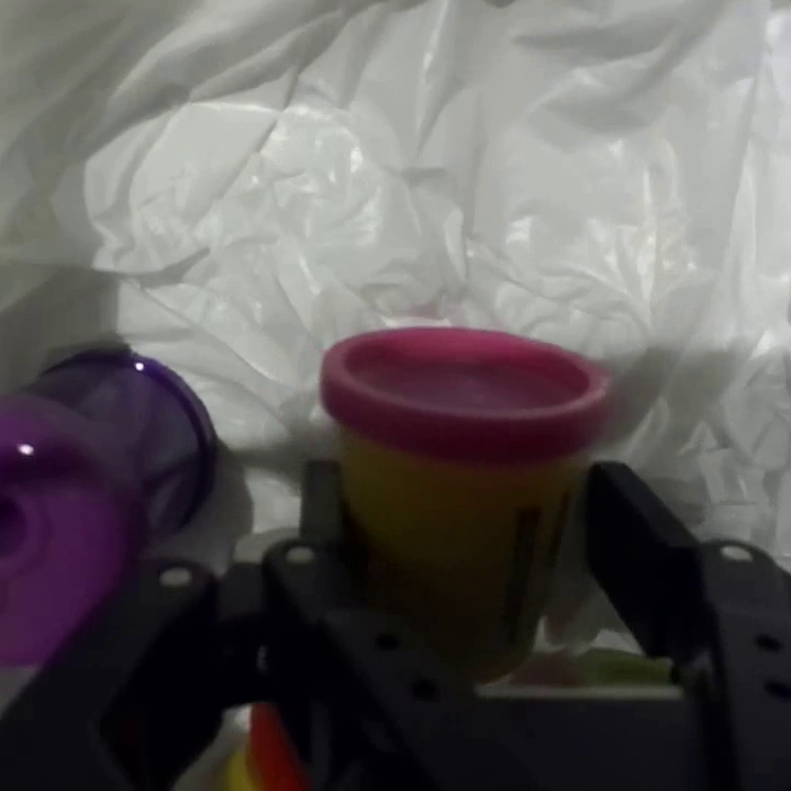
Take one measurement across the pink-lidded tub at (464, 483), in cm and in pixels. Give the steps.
True span ≈ 4.2 cm
Edges: (339, 457), (563, 528)
Span in the image = √((563 − 339)² + (528 − 457)²) = 235 px
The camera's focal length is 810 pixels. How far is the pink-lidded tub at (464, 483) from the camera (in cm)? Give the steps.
Depth = focal length × true span / span in the image = 810 × 4.2 / 235 = 14.5 cm
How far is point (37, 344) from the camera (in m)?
0.174
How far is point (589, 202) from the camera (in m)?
0.156
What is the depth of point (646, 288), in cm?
15.8
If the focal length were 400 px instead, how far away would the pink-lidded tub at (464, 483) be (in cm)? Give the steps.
Depth = focal length × true span / span in the image = 400 × 4.2 / 235 = 7.1 cm
